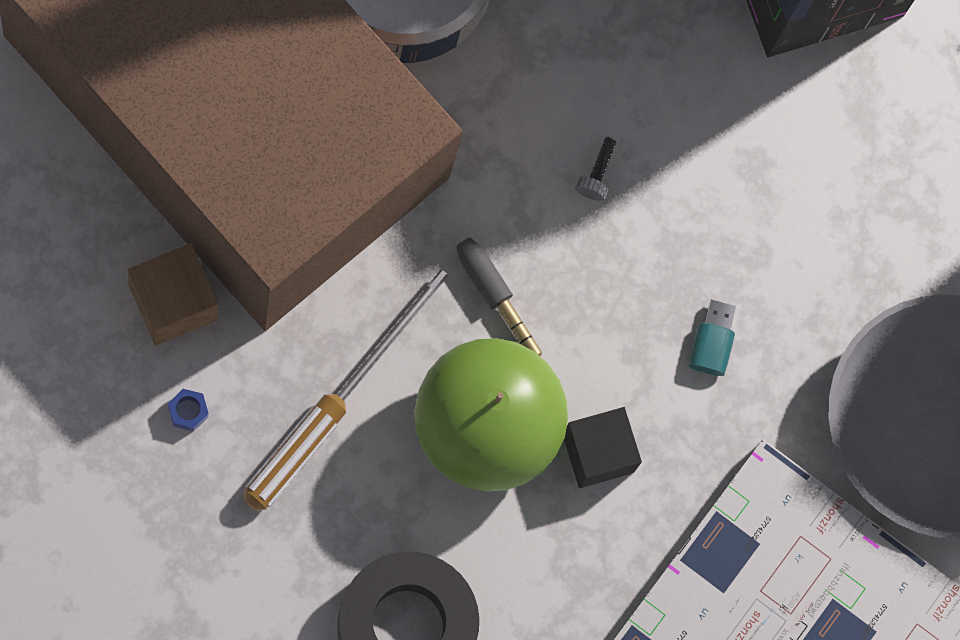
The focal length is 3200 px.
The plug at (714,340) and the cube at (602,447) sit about 0.08 metres from each other.
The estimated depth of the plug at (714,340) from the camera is 1.44 metres.
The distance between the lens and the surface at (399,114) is 1.38 metres.
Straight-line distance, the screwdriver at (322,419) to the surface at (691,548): 0.17 metres.
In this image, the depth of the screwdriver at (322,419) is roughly 1.41 metres.
